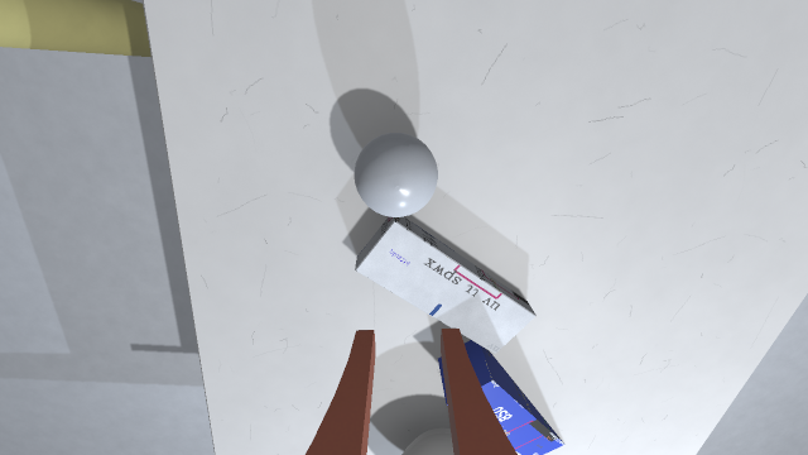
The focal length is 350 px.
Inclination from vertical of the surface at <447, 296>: 90 deg
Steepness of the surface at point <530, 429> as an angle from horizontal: 14 deg
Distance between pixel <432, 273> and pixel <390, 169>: 0.103 m
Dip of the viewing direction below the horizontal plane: 66 deg
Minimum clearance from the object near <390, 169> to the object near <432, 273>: 0.008 m
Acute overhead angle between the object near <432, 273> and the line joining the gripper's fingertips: 38 deg
